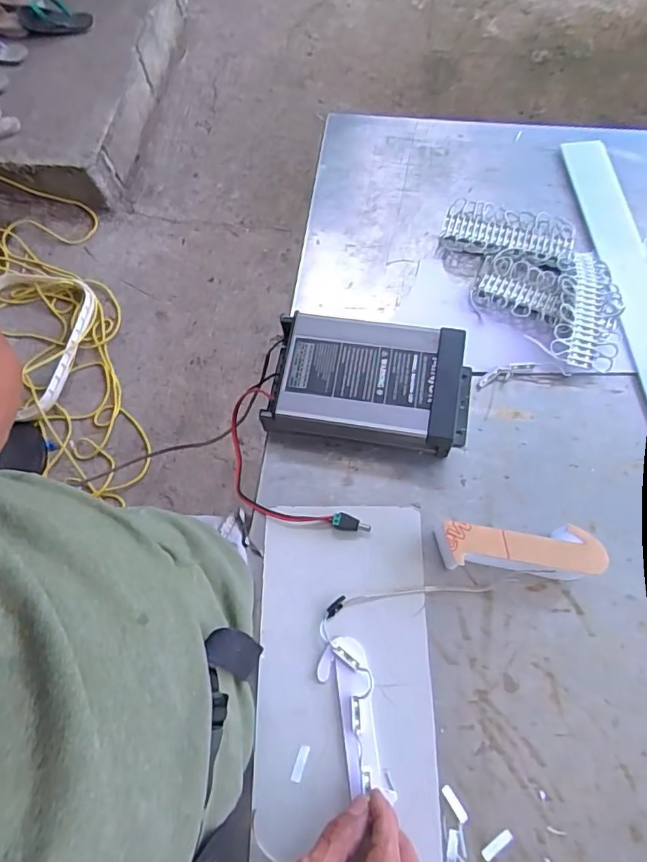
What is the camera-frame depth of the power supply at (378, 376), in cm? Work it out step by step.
Opposite edges: (277, 368), (470, 396)
Real size across the line of sight ≈ 18.6 cm
Size in the image = sqrt((470 - 277)^2 + (396 - 368)^2) = 195 px
Focal length ≈ 530 px
Distance from the camera = focal length * real size / size in the image = 530 * 18.6 / 195 = 50.6 cm
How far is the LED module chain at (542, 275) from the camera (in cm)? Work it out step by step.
Opposite edges: (442, 224), (619, 335)
Real size across the line of sight ≈ 21.9 cm
Size in the image = sqrt((619 - 442)^2 + (335 - 224)^2) = 209 px
Distance from the camera = focal length * real size / size in the image = 530 * 21.9 / 209 = 55.5 cm
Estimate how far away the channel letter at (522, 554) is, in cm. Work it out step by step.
Opposite edges: (438, 548), (607, 554)
Real size across the line of sight ≈ 14.1 cm
Size in the image = sqrt((607 - 438)^2 + (554 - 548)^2) = 169 px
Distance from the camera = focal length * real size / size in the image = 530 * 14.1 / 169 = 44.2 cm
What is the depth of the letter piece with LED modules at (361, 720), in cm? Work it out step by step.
Opposite edges: (344, 636), (392, 805)
Real size across the line of sight ≈ 13.6 cm
Size in the image = sqrt((392 - 344)^2 + (805 - 636)^2) = 176 px
Distance from the camera = focal length * real size / size in the image = 530 * 13.6 / 176 = 41.0 cm
